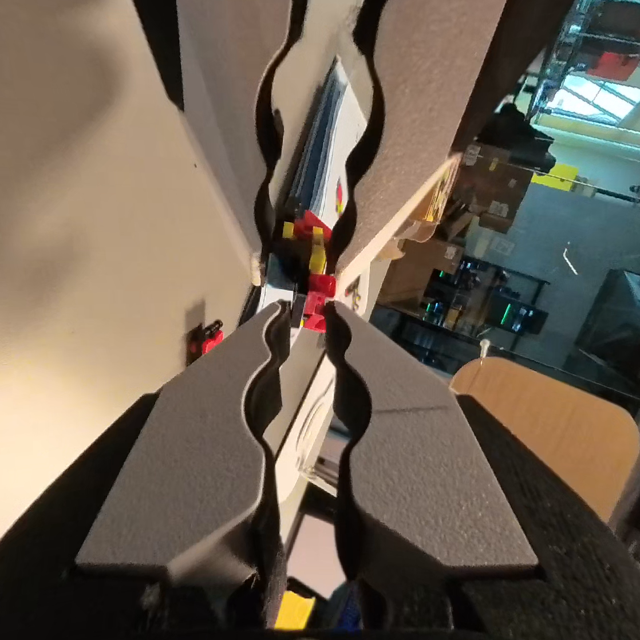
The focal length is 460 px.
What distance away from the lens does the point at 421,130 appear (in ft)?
0.381

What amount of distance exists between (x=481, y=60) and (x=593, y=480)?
582 millimetres

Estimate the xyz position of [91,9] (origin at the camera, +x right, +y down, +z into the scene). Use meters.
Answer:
(-0.066, -0.089, 0.138)

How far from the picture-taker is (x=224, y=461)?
0.079 meters

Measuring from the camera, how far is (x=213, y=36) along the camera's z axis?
0.106 m

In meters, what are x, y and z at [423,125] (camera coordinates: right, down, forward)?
(0.025, -0.046, 0.115)

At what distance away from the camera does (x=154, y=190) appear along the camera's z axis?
7.34 inches

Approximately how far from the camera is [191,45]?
0.107m

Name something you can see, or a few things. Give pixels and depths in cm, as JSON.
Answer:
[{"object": "assembly", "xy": [305, 238], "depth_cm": 15.4}]

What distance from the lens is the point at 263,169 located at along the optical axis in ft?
0.409

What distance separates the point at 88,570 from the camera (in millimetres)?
61

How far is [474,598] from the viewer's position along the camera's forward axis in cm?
5.9

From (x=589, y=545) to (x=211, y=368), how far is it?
7.7 cm
